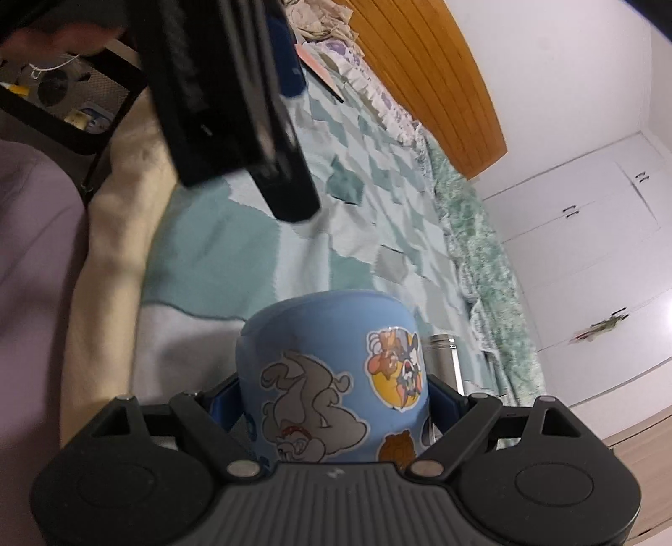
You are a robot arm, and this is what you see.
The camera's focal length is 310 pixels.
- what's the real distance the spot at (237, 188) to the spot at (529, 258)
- 230.3 cm
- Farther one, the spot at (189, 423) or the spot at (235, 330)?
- The spot at (235, 330)
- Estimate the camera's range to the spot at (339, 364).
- 9.1 cm
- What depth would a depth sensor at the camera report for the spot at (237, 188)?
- 22.4 cm
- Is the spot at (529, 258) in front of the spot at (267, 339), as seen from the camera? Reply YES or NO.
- NO
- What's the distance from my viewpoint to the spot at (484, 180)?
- 209.1 cm
